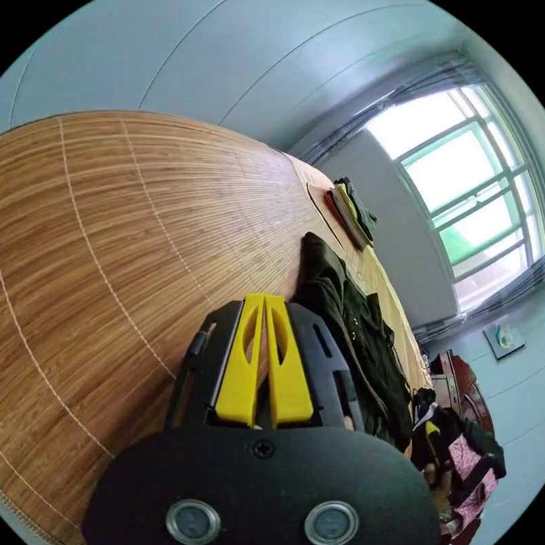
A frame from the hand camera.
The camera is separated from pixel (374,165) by 147.3 cm.
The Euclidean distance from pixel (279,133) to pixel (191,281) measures 172.1 cm.
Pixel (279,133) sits 139.9 cm from the camera.
